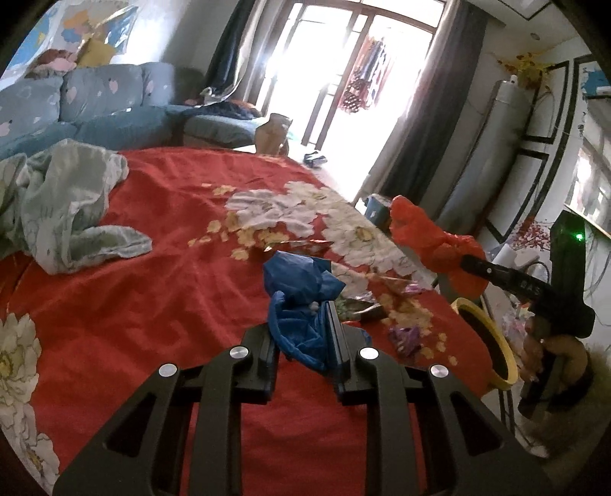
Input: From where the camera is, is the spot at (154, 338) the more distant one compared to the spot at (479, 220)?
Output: no
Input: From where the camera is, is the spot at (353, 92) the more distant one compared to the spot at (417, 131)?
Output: yes
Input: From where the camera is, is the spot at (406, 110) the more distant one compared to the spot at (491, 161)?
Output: yes
